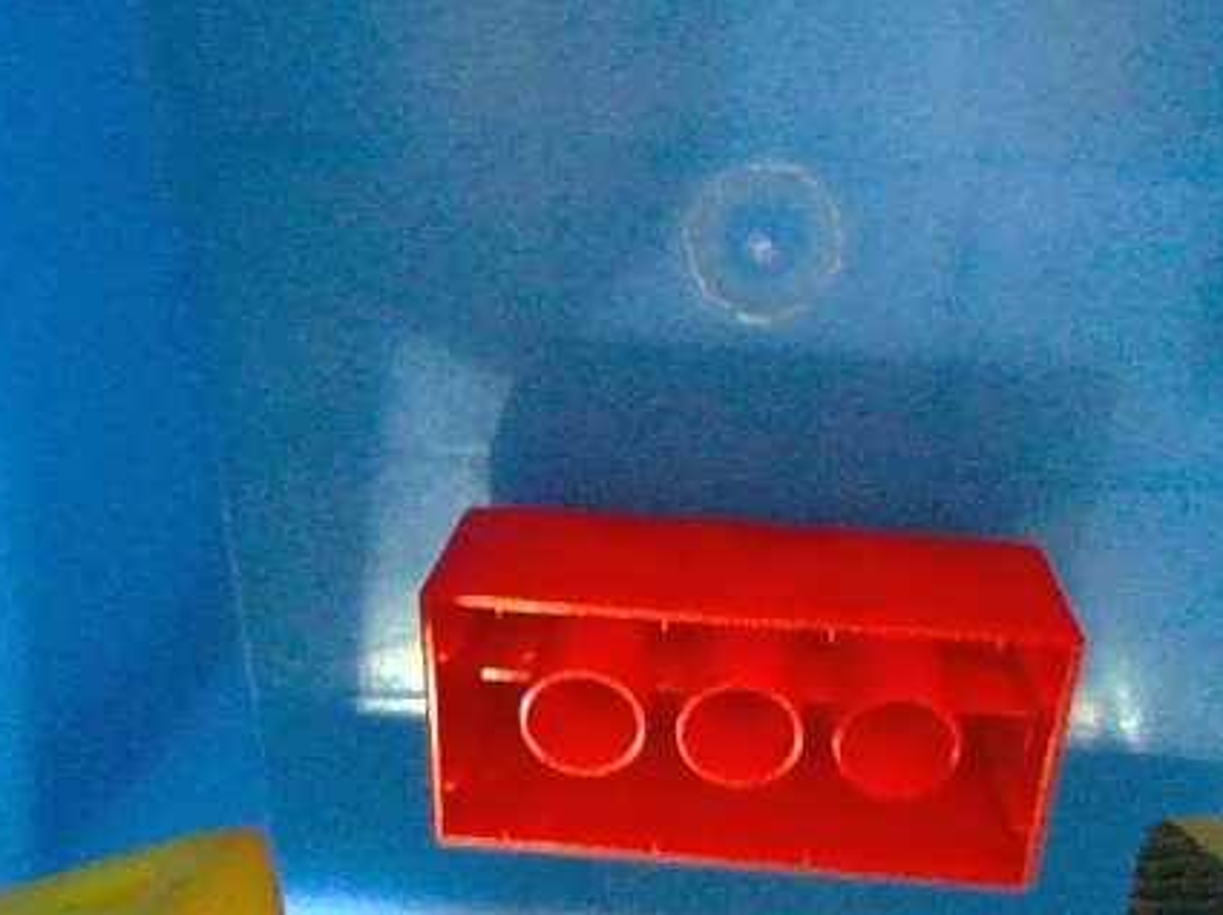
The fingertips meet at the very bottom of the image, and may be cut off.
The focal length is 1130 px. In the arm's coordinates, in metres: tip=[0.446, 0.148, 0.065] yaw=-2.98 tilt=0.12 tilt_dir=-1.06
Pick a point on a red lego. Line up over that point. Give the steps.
Red lego: pixel (660, 689)
Going straight down, the gripper lands at: (714, 716)
Gap right in the picture: about -0.006 m
Gap up in the picture: about 0.001 m
Picture right, in the arm's axes = (cos(yaw), sin(yaw)) = (cos(-2.98), sin(-2.98)) = (-0.987, -0.161)
Picture up, in the arm's axes = (-sin(yaw), cos(yaw)) = (0.161, -0.987)
Move = gap right * picture right + gap up * picture up = -0.006 * (-0.987, -0.161) + 0.001 * (0.161, -0.987) = (0.006, 0.000) m
Target = tip + move = (0.446, 0.148) + (0.006, 0.000) = (0.452, 0.148) m
Length of the move = sqrt(0.006^2 + 0.000^2) = 0.006 m
Lined up to begin with (within 0.02 m)? 0.006 < 0.02, so yes
